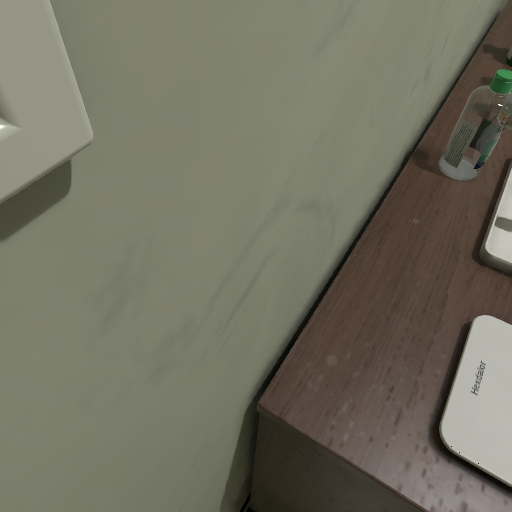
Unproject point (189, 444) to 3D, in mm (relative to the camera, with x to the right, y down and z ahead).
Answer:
(-48, 135, 287)

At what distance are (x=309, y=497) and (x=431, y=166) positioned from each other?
0.550 m

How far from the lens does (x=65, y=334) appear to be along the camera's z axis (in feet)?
0.378

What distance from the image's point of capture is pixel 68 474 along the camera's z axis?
0.501 ft

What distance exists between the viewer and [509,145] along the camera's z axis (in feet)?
2.294

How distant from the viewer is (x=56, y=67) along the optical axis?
0.224ft

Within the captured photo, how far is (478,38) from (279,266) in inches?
38.83

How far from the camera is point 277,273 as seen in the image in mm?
291

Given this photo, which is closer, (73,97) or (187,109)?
(73,97)

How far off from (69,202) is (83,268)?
0.022 metres

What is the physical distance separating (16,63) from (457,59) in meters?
0.857

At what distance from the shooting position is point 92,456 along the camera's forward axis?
6.44 inches

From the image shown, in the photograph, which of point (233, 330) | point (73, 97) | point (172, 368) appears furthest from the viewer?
point (233, 330)

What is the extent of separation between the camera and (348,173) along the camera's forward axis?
352mm

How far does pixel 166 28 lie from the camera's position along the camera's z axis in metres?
0.098

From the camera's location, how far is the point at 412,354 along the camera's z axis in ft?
1.451

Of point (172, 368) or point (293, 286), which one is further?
point (293, 286)

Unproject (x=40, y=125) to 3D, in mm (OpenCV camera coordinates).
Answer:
(-38, -23, 70)

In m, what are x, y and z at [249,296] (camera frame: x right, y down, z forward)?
(-0.004, 0.026, 0.256)

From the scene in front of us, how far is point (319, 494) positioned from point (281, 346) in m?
0.256

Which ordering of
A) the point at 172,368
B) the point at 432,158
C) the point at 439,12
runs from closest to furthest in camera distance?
the point at 172,368, the point at 439,12, the point at 432,158

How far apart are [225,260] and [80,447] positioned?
0.098 metres

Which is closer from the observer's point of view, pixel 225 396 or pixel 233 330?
pixel 233 330
